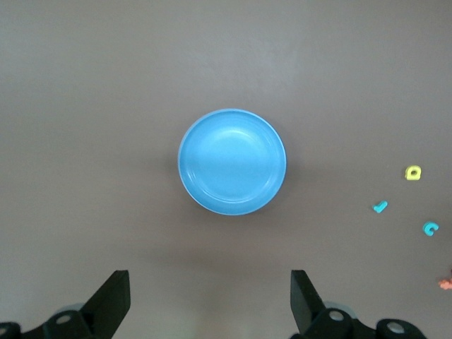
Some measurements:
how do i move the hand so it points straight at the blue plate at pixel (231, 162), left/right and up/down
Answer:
Right 2 cm, up 5 cm.
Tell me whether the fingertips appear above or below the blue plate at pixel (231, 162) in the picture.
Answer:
Below.
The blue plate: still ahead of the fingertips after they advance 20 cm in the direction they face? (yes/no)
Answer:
Yes.
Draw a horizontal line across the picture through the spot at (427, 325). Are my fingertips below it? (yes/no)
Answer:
No.
